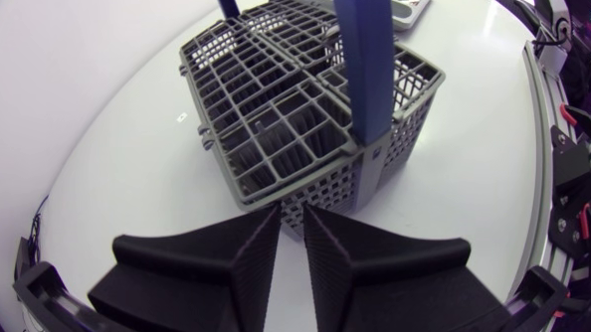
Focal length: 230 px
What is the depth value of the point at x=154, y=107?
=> approx. 0.370 meters
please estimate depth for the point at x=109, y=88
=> approx. 0.459 meters
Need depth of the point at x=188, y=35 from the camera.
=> approx. 0.519 meters
